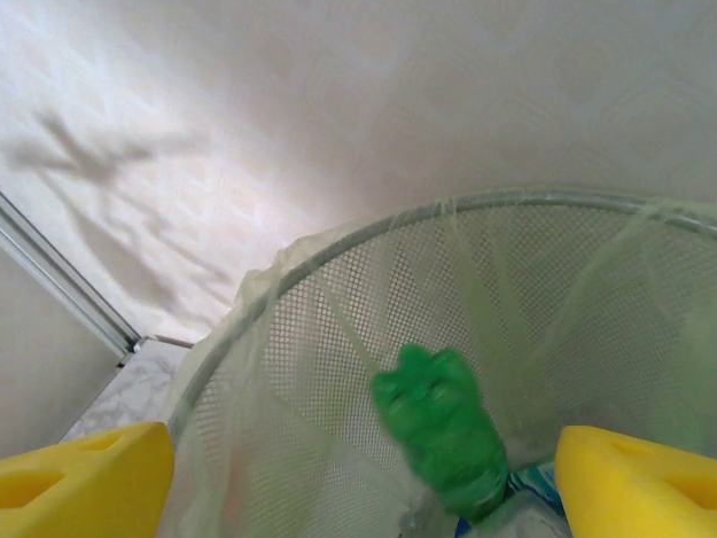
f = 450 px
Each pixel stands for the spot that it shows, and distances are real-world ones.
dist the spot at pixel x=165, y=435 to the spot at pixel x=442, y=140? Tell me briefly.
Best guess: 217 mm.
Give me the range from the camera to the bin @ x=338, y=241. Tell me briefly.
Depth: 254 mm.
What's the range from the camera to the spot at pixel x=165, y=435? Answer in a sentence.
Its depth is about 92 mm.
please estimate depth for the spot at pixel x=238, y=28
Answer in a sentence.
I'd estimate 259 mm.
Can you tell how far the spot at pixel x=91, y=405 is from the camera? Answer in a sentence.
It's about 655 mm away.
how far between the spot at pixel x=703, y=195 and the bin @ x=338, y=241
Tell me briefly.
Somewhere around 187 mm.
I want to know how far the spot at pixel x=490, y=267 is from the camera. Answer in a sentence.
The camera is 258 mm from the spot at pixel x=490, y=267.
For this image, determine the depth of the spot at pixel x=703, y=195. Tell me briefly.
Depth: 223 mm.
